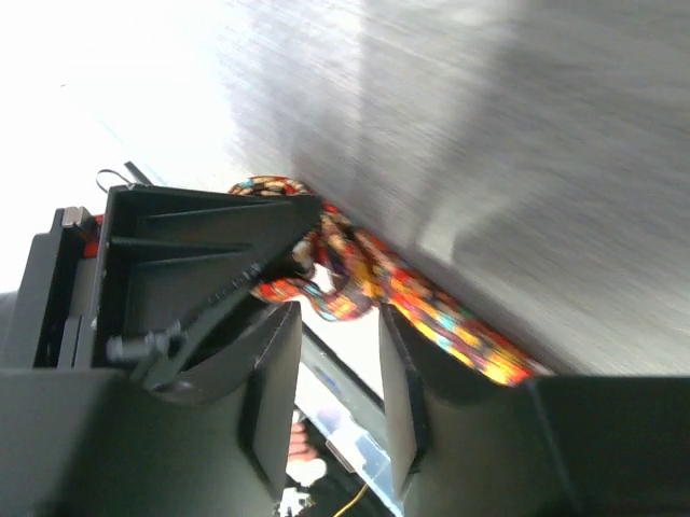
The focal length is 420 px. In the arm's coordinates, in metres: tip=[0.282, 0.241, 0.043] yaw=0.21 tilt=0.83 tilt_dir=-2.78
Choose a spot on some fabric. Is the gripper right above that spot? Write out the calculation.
Fabric: pixel (370, 275)
Where the gripper would land: (372, 281)
Error right in the image: about -0.003 m
Error up in the image: about 0.001 m
Image right, in the arm's axes = (cos(yaw), sin(yaw)) = (cos(0.21), sin(0.21)) = (0.978, 0.208)
Image up, in the arm's axes = (-sin(yaw), cos(yaw)) = (-0.208, 0.978)
Move = error right * image right + error up * image up = -0.003 * (0.978, 0.208) + 0.001 * (-0.208, 0.978) = (-0.003, 0.000) m
New position = tip + move = (0.282, 0.241) + (-0.003, 0.000) = (0.279, 0.241) m
Length of the move = sqrt((-0.003)^2 + 0.000^2) = 0.003 m
Lined up (within 0.02 m)? 0.003 < 0.02, so yes
